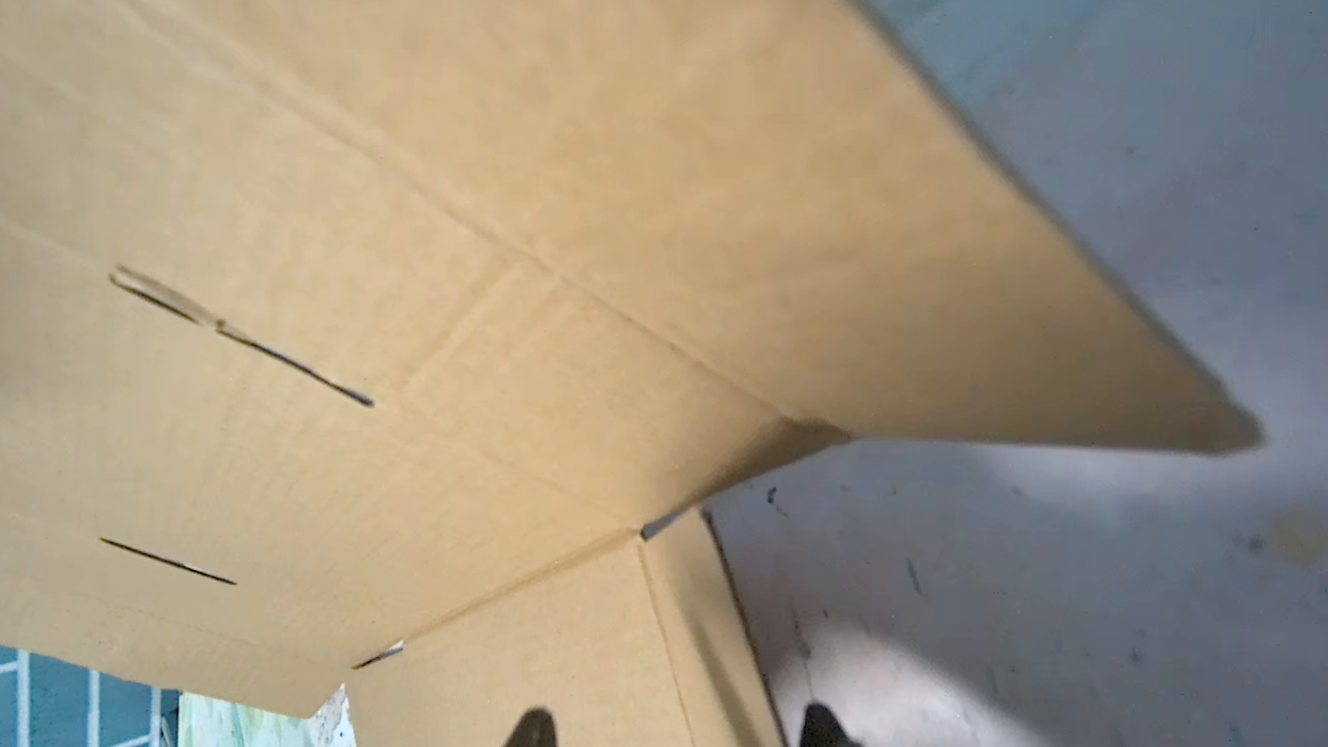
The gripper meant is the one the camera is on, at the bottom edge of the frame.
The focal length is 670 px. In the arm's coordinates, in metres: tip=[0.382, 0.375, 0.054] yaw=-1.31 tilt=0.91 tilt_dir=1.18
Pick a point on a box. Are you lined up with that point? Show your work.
Box: at (332, 185)
Spot straight below the gripper: (806, 663)
Offset right in the image ≈ -0.001 m
Offset up in the image ≈ 0.065 m
Image right, in the arm's axes = (cos(yaw), sin(yaw)) = (cos(-1.31), sin(-1.31)) = (0.258, -0.966)
Image up, in the arm's axes = (-sin(yaw), cos(yaw)) = (0.966, 0.258)
Move = offset right × image right + offset up × image up = -0.001 × (0.258, -0.966) + 0.065 × (0.966, 0.258) = (0.063, 0.018) m
Target = tip + move = (0.382, 0.375) + (0.063, 0.018) = (0.445, 0.393) m
Length of the move = √(0.063² + 0.018²) = 0.066 m
Lined up (within 0.02 m)? 0.066 ≥ 0.02, so no
